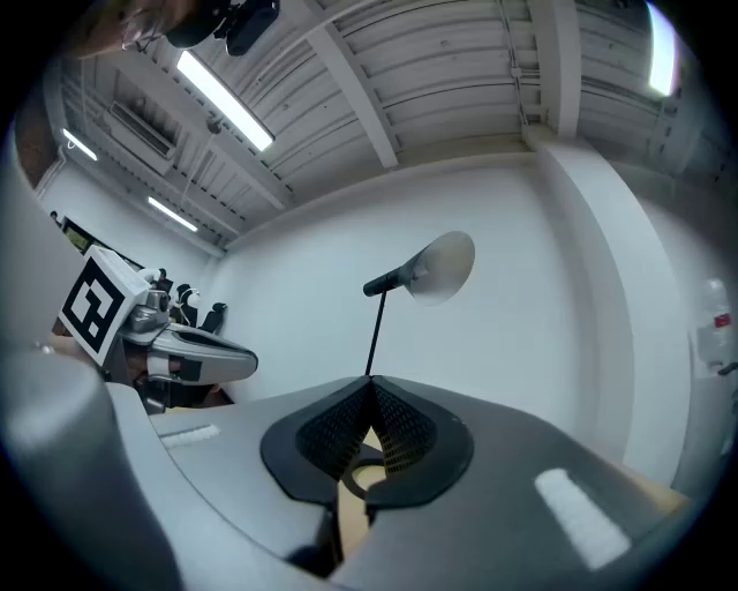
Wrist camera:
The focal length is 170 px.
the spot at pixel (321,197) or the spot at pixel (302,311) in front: the spot at pixel (302,311)
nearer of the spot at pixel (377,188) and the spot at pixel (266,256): the spot at pixel (377,188)
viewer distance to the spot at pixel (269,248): 2.3 metres
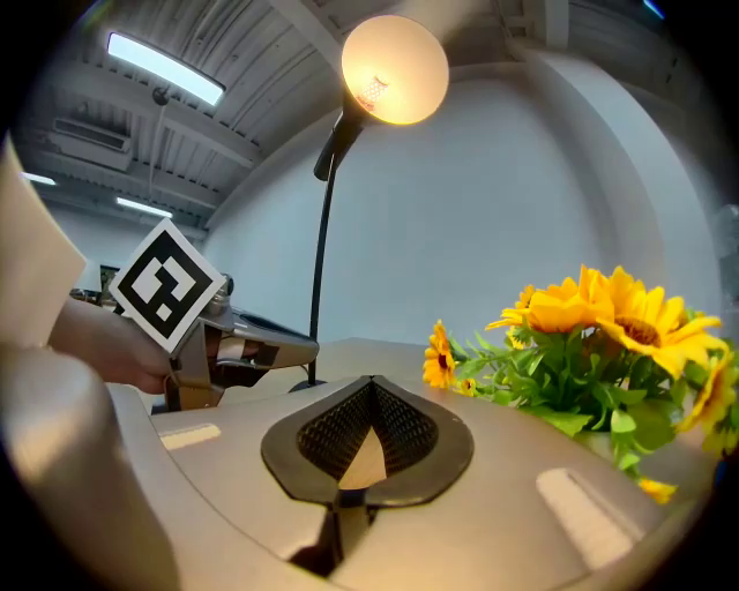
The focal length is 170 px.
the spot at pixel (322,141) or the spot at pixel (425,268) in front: the spot at pixel (425,268)
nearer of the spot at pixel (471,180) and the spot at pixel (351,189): the spot at pixel (471,180)
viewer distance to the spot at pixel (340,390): 0.1 metres
